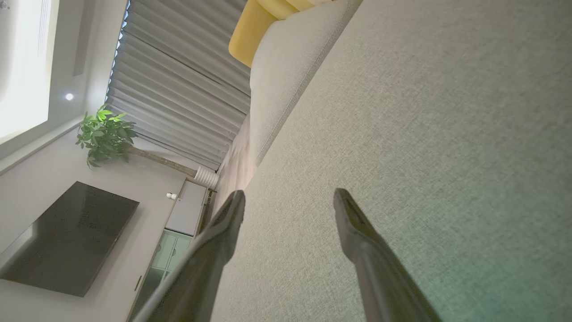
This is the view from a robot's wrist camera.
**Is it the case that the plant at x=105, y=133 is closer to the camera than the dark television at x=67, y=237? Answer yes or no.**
No.

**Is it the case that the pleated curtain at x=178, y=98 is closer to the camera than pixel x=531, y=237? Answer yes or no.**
No.

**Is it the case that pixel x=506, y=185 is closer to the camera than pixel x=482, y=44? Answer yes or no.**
Yes.

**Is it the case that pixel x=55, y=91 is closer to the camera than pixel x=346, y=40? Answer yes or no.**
No.

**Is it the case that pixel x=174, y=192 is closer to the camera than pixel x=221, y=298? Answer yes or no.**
No.

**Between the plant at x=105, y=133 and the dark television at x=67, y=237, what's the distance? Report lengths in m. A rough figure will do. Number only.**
1.54

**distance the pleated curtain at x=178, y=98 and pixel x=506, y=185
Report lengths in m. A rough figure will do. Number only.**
4.22

